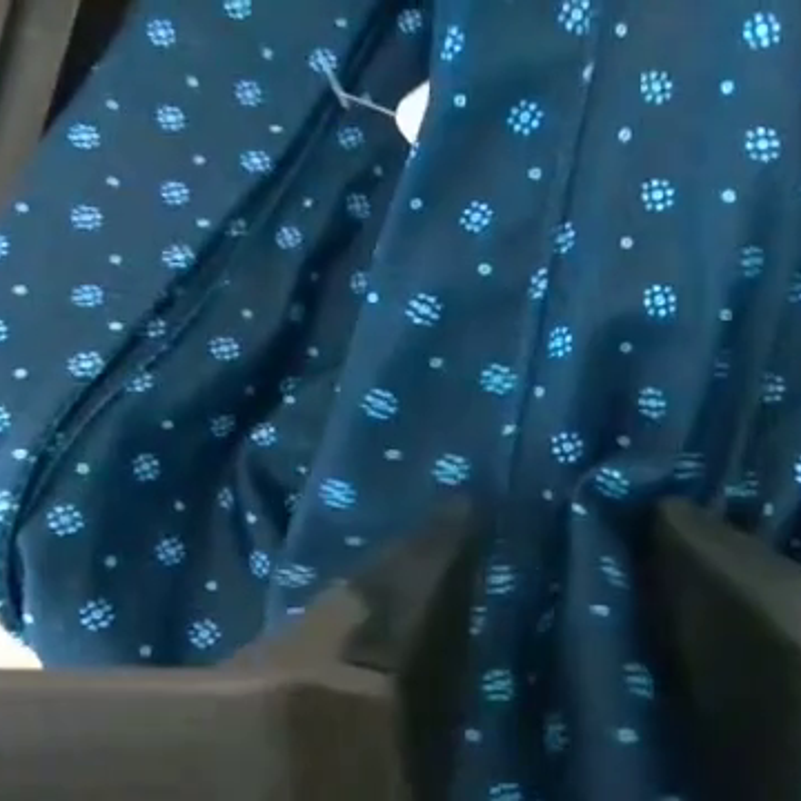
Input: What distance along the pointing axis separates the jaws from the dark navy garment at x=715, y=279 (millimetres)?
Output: about 7 mm
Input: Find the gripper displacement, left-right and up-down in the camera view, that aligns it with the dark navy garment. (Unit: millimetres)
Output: 20 mm to the right, then 37 mm up
